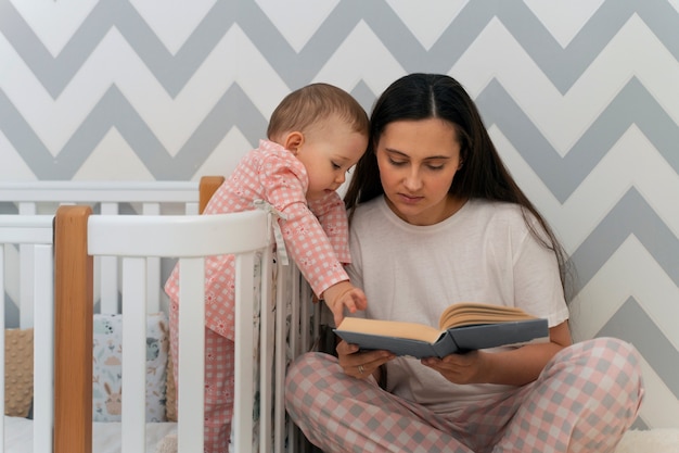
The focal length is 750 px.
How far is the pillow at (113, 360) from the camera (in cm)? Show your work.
Endpoints: (120, 314), (120, 421)
Physical size: about 22.4 cm
Size in pixels = 421 - 314 = 107 px
Distance from the camera = focal length * physical size / size in pixels = 750 * 22.4 / 107 = 157.0 cm
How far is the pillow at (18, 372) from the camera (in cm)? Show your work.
Endpoints: (19, 329), (18, 417)
Physical size: about 18.2 cm
Size in pixels = sqrt((19 - 18)^2 + (417 - 329)^2) = 88 px
Distance from the camera = focal length * physical size / size in pixels = 750 * 18.2 / 88 = 155.1 cm
